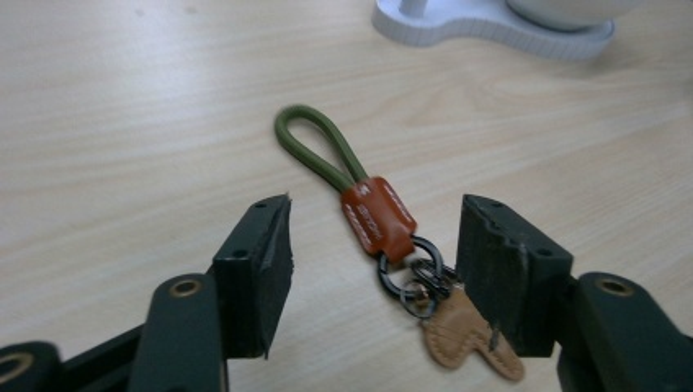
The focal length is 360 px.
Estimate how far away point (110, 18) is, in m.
0.229
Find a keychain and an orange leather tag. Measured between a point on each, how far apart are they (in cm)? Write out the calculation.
Keychain: pixel (460, 334), depth ≈ 13.7 cm
Orange leather tag: pixel (381, 221), depth ≈ 15.4 cm
Gap in the image plane ≈ 5.2 cm
Depth gap = 15.4 − 13.7 = 1.7 cm
Total distance = √(gap in the image plane² + depth gap²) = √(5.2² + 1.7²) = 5.5 cm
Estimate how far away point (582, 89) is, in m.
0.278
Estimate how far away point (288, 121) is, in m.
0.198
